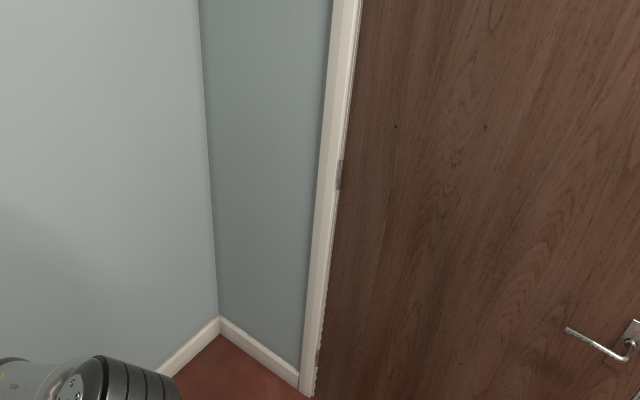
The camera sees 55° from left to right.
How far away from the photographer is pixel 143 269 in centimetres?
180.6

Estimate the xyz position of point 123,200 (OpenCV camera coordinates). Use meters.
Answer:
(-0.510, 0.001, 1.596)

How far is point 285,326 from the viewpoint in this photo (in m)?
2.061

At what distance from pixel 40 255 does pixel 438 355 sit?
1032mm

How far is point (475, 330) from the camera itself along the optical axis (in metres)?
1.495

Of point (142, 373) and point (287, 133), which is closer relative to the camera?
point (142, 373)

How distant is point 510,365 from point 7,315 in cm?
120.4

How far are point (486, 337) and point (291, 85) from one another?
2.502 ft

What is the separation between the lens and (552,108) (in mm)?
1073

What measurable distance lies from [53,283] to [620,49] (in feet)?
4.395

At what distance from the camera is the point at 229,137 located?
1.696 metres

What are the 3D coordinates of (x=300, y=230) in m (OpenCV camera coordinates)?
(-0.055, 0.085, 1.720)

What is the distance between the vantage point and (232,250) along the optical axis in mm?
2012

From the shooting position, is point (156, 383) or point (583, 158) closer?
point (156, 383)

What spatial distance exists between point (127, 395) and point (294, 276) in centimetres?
127.5

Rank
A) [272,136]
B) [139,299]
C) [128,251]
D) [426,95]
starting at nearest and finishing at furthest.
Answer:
[426,95], [272,136], [128,251], [139,299]

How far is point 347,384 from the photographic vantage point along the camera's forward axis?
6.607 ft

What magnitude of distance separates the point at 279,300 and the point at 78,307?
624 mm

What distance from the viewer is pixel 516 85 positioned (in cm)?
109.2

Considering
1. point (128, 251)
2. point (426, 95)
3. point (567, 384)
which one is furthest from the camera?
point (128, 251)

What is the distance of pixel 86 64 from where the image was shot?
1.304 meters

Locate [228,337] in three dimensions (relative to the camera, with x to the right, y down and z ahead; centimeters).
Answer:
(-35.0, 52.6, 235.1)
